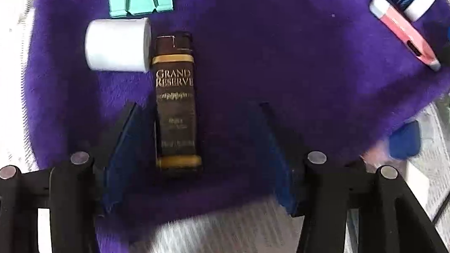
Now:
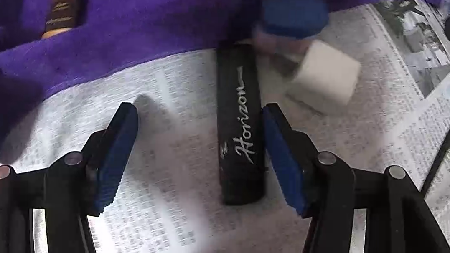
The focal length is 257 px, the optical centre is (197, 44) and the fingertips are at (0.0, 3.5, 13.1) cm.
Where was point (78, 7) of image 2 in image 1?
[196, 126]
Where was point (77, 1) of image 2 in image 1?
[194, 118]
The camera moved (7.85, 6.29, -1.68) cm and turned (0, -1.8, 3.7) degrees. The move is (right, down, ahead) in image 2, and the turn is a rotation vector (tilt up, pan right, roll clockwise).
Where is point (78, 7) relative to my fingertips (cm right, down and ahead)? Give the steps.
In image 1: (196, 126)
Lens distortion: too large to triangulate
Depth: about 14.3 cm
Right of the camera: about -7.2 cm
Down from the camera: about -2.2 cm
From the fingertips = (right, down, depth) - fingertips = (-7.2, -2.2, 14.3) - (0.0, 3.5, 13.1) = (-7.2, -5.7, 1.2) cm
Between the fingers? no
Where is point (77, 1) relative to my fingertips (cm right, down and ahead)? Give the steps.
In image 1: (194, 118)
Lens distortion: too large to triangulate
Depth: about 14.3 cm
Right of the camera: about -7.3 cm
Down from the camera: about -2.6 cm
From the fingertips = (right, down, depth) - fingertips = (-7.3, -2.6, 14.3) - (0.0, 3.5, 13.1) = (-7.3, -6.1, 1.2) cm
Between the fingers? no
